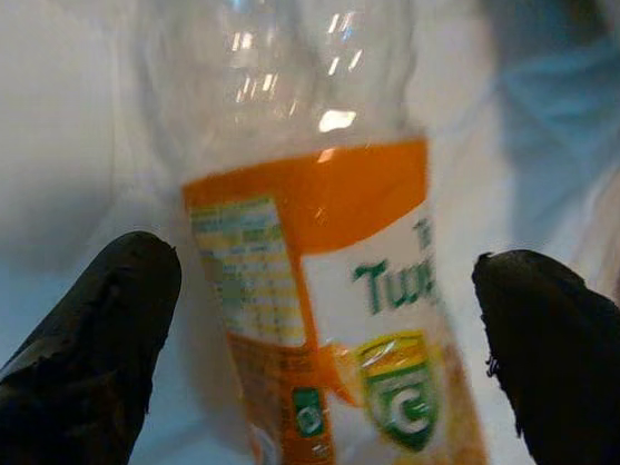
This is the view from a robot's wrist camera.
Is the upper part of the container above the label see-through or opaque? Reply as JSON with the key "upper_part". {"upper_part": "see-through"}
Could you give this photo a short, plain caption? Clear bottle with an orange and white label
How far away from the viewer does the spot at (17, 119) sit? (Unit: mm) Maybe 99mm.
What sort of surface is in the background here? A pale, whitish surface with some blue
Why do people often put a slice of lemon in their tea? To add a fresh, tangy flavour
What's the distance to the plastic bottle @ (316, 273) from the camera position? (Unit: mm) It's 89mm away.
